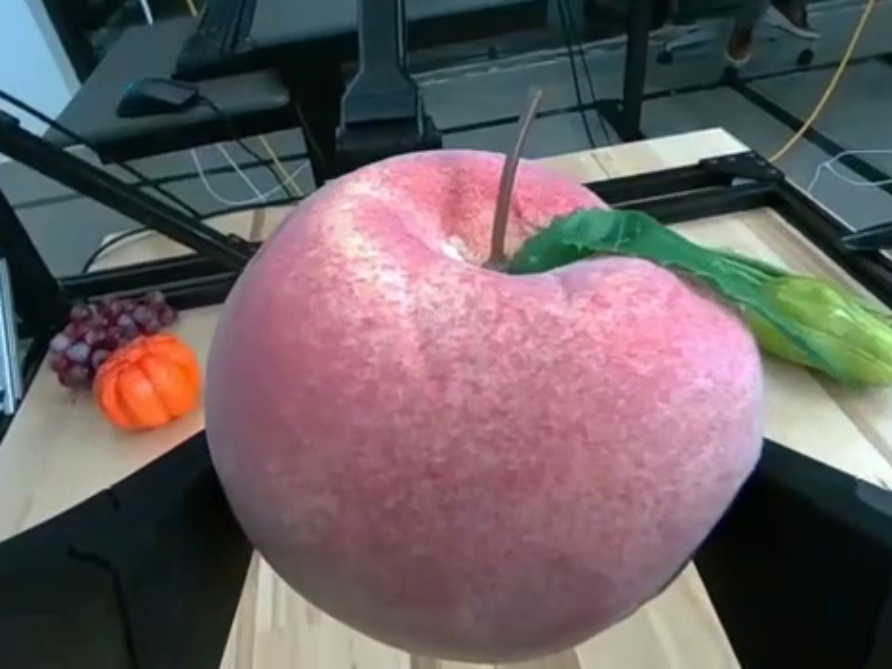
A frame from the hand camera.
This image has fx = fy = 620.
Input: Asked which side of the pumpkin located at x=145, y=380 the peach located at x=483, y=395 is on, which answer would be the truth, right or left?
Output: right
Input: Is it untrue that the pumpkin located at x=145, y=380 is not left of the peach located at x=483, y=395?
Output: yes
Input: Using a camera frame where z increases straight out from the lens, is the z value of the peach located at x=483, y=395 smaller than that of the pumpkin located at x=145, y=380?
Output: yes
